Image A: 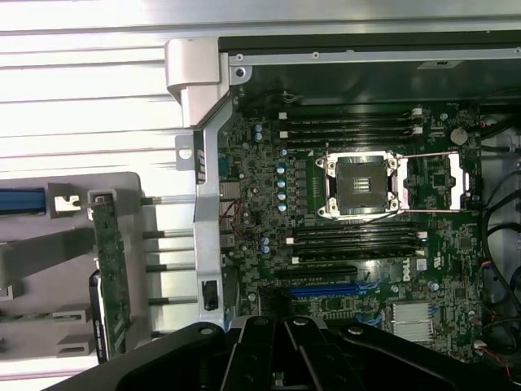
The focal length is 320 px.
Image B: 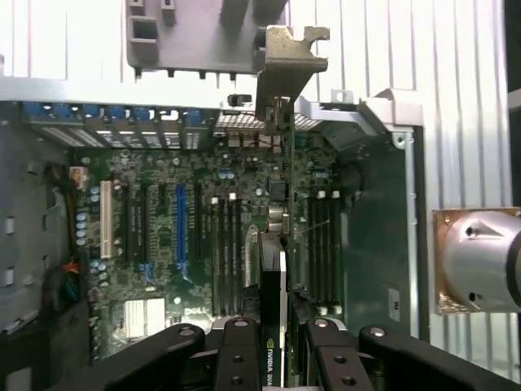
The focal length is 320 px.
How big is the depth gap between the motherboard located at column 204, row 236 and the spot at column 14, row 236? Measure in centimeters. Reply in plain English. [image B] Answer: About 14.0 cm.
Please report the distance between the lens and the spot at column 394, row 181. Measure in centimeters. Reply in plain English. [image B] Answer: About 30.4 cm.
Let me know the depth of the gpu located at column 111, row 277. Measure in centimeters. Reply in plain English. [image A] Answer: Close to 31.4 cm.
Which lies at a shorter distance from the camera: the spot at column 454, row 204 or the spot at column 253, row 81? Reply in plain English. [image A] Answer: The spot at column 253, row 81 is in front.
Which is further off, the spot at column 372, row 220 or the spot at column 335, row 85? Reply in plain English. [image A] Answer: The spot at column 372, row 220 lies farther out.
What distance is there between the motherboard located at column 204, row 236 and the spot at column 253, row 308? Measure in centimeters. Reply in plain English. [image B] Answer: Approximately 26.7 cm.
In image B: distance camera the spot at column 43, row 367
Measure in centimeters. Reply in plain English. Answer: Its depth is about 24.2 cm.
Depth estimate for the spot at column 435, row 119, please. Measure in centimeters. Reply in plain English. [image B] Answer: About 48.7 cm from the camera.
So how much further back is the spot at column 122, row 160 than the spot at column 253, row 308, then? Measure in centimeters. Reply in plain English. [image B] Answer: About 24.4 cm.
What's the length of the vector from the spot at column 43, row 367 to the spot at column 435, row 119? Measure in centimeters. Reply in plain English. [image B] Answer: About 55.9 cm apart.
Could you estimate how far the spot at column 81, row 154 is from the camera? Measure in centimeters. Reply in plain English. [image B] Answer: About 36.1 cm.
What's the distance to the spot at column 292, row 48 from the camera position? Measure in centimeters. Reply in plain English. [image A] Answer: Looks like 20.7 cm.
